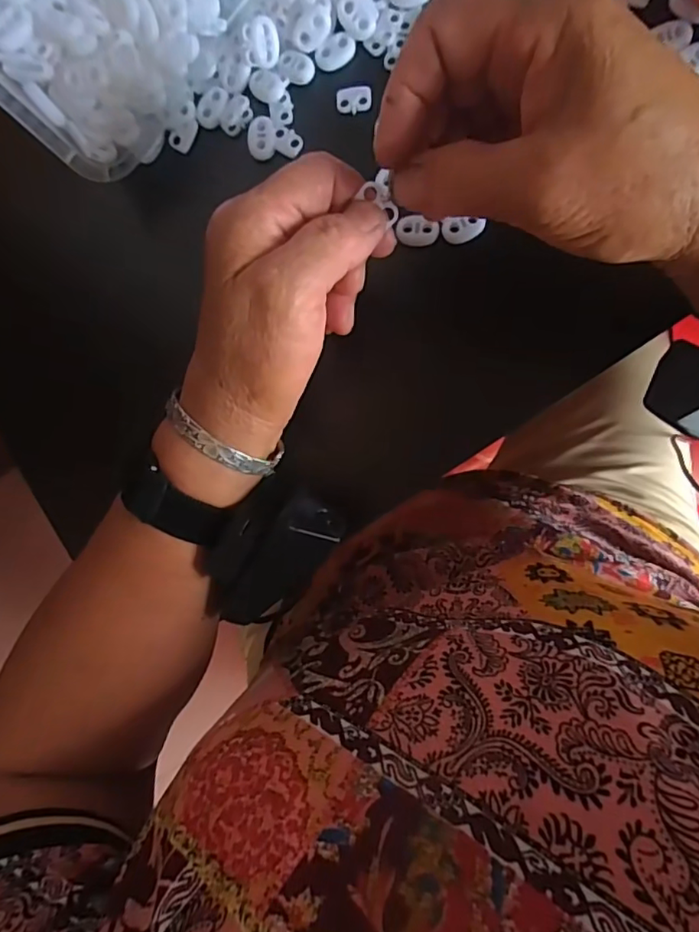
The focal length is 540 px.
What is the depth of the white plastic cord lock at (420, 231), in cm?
28.4
